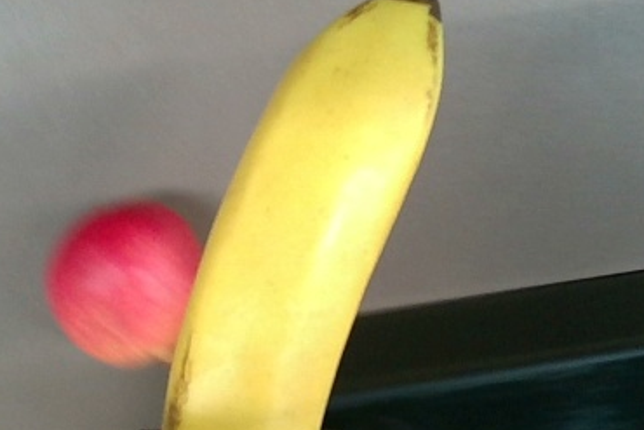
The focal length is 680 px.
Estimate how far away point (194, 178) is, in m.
0.358
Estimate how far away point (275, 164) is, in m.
0.132
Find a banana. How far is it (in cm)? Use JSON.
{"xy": [314, 199], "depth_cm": 12.8}
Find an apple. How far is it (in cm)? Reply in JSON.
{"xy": [120, 277], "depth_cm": 29.8}
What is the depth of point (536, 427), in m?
0.405
